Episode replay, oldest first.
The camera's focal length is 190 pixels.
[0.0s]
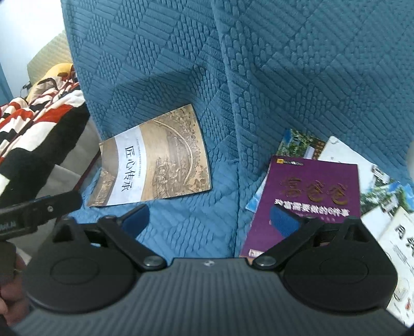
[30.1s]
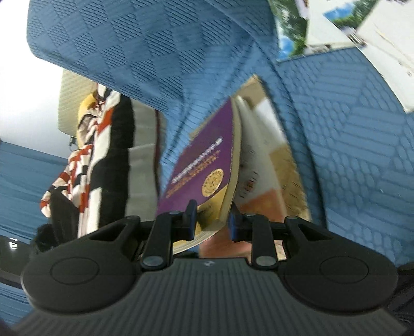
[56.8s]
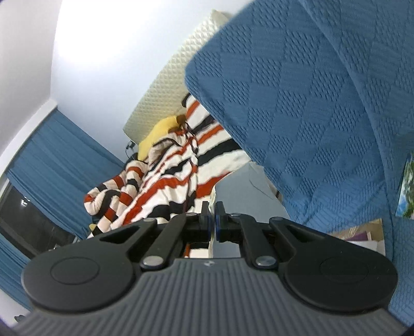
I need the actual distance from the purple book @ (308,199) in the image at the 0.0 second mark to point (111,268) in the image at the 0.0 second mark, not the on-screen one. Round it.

26 cm

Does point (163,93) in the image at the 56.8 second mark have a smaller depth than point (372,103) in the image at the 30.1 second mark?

No

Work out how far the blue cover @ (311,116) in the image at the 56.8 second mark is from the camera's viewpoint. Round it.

36 cm

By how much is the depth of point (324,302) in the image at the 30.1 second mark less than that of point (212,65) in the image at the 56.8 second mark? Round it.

35 cm

